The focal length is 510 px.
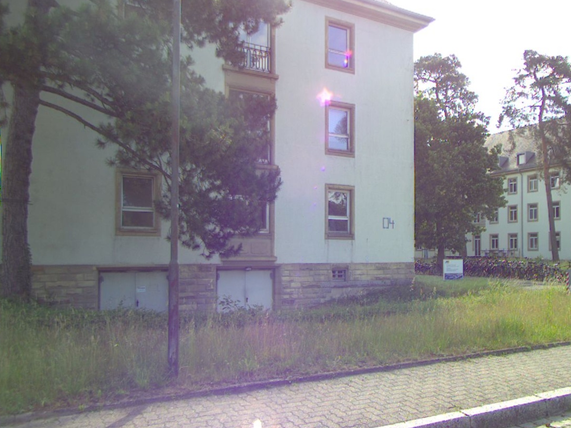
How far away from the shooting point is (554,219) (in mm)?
59979

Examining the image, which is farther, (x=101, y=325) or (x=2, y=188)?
(x=2, y=188)

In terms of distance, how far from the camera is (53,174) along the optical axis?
55.5ft

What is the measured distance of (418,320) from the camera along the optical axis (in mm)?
9119

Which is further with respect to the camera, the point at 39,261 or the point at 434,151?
the point at 434,151

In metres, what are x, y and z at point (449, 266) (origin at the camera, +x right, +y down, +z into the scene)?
(8.08, 2.47, 24.95)

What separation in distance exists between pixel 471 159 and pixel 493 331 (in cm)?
2885

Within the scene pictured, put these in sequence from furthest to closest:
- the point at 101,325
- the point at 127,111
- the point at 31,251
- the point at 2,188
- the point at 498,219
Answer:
the point at 498,219 → the point at 31,251 → the point at 2,188 → the point at 127,111 → the point at 101,325

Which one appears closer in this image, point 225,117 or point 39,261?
point 225,117

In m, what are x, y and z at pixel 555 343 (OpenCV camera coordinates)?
(4.12, 1.89, 7.60)

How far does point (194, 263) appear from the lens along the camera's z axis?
18.9 m

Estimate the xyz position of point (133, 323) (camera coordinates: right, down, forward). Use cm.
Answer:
(-224, 157, 760)

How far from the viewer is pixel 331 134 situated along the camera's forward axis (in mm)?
22509

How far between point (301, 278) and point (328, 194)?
5.88 m

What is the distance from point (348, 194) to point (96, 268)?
10591mm

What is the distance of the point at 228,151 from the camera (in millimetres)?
10407

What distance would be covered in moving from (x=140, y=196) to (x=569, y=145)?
43.6 meters

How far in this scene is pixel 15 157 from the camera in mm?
12851

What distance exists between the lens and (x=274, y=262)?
67.7 ft

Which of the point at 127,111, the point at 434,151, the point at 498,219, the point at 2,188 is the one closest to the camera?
the point at 127,111

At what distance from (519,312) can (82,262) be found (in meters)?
13.6

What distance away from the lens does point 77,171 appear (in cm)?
1724

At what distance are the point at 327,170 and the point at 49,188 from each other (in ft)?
34.9
